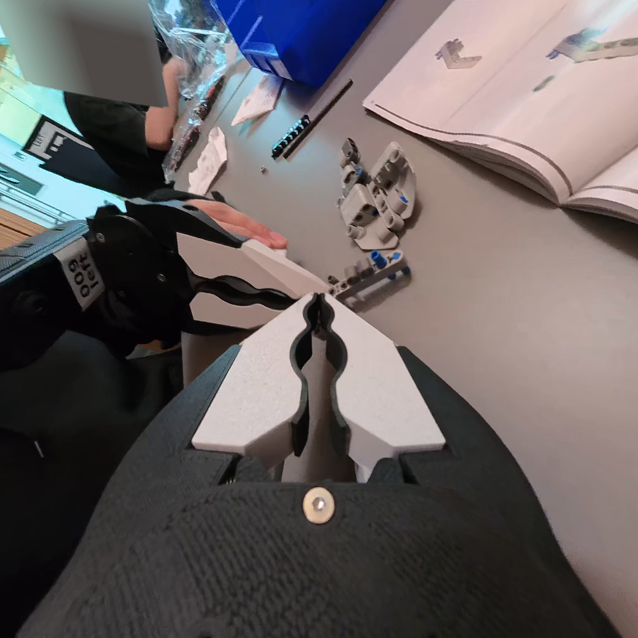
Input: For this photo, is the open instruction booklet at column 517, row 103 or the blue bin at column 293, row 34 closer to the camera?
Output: the open instruction booklet
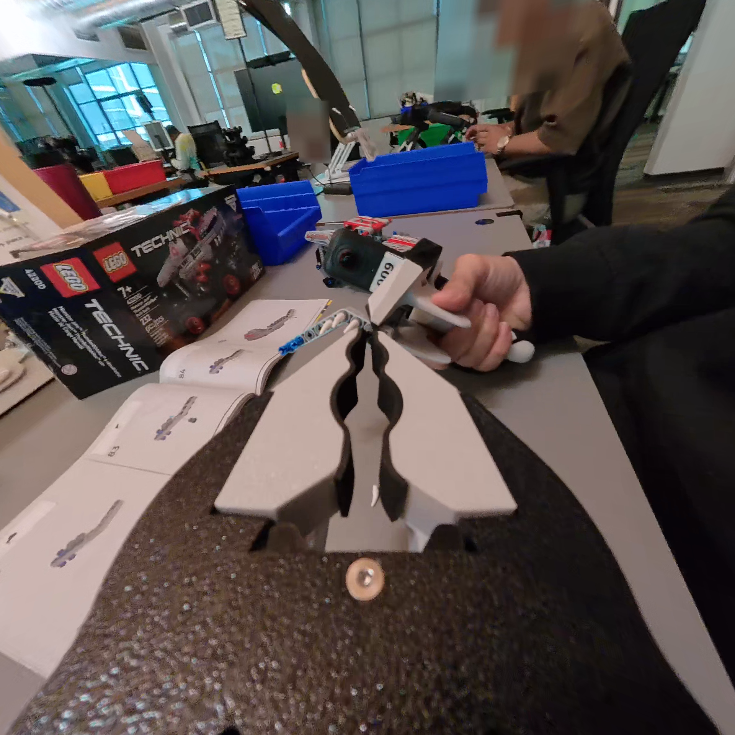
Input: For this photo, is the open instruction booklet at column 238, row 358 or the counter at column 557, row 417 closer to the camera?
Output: the counter
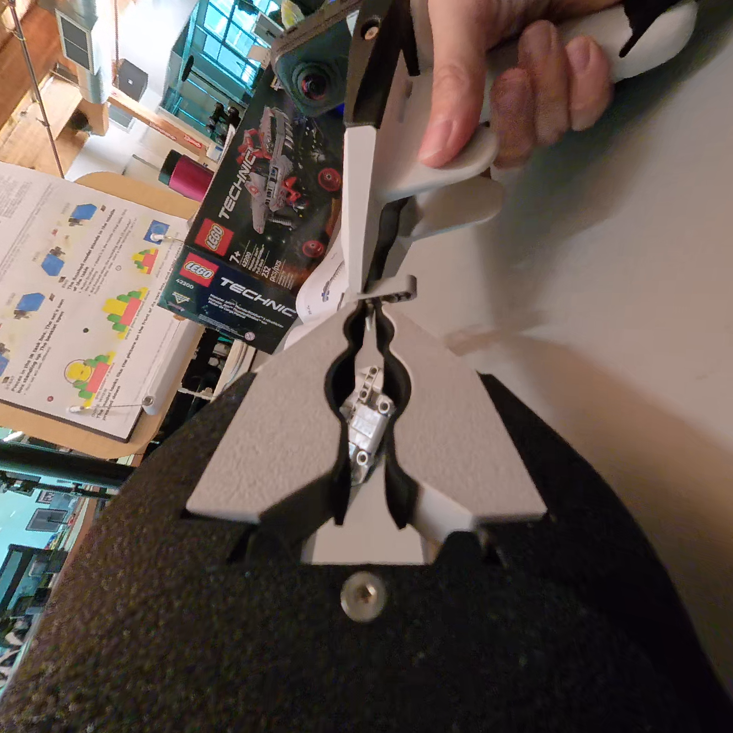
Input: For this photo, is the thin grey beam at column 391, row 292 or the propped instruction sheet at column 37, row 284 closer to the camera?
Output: the thin grey beam
